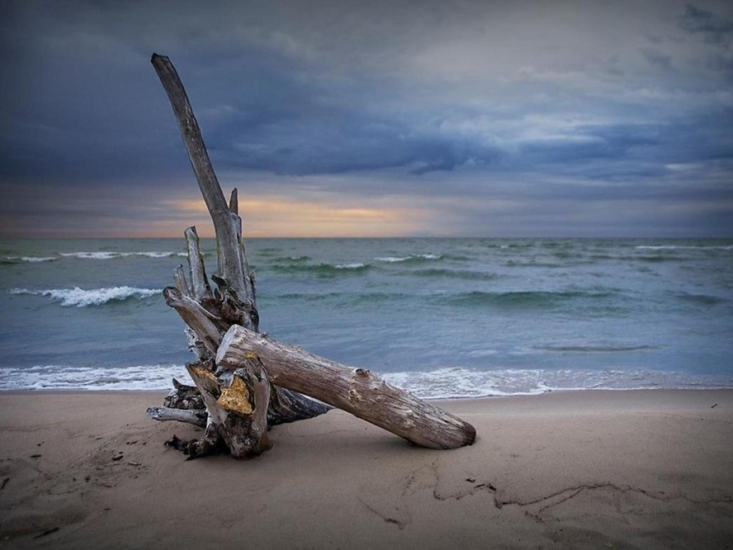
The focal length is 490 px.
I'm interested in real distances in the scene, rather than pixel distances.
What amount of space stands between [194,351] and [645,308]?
15.1m

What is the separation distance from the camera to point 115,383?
7076 mm

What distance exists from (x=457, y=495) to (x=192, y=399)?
2465 millimetres

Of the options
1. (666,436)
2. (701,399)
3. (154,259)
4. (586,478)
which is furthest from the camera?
(154,259)

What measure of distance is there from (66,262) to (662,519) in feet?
127

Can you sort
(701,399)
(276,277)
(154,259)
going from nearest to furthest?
(701,399) → (276,277) → (154,259)

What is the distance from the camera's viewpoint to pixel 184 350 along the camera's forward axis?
9442 millimetres

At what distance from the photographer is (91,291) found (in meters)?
18.9

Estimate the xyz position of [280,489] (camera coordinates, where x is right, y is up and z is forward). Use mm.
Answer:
(-592, -1486, 3370)

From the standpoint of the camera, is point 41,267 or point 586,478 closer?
point 586,478

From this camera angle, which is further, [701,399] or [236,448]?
[701,399]

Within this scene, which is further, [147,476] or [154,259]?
[154,259]

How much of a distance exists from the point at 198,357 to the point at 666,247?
203 ft

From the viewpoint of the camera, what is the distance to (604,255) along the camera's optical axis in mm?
41100

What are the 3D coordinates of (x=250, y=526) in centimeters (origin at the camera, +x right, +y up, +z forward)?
(-71, -153, 297)

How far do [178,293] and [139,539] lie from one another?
66.8 inches

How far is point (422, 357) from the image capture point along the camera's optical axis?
29.3 feet

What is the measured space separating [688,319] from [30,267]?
3259 centimetres

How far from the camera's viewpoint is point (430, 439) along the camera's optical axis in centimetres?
391

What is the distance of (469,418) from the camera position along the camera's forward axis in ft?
16.1

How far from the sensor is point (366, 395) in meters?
3.76

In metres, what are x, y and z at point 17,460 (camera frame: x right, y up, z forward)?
(-2.75, -1.46, 3.86)

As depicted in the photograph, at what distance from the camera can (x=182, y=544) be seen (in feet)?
9.17
